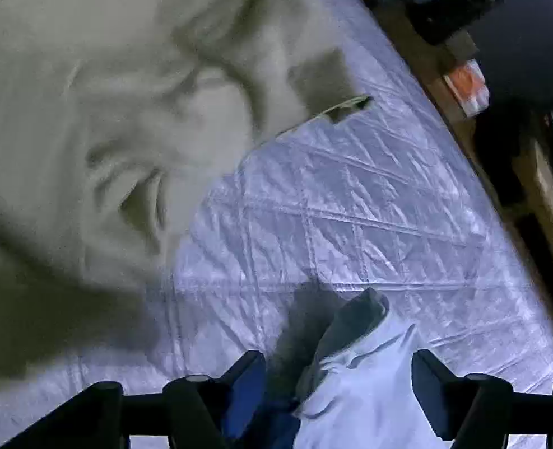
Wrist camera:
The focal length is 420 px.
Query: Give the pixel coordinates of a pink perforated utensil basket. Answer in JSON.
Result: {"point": null}
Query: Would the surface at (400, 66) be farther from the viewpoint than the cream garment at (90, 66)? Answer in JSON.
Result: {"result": true}
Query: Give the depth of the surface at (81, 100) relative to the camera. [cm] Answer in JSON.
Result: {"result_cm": 16.7}
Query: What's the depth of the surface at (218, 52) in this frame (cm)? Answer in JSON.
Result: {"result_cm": 20.1}
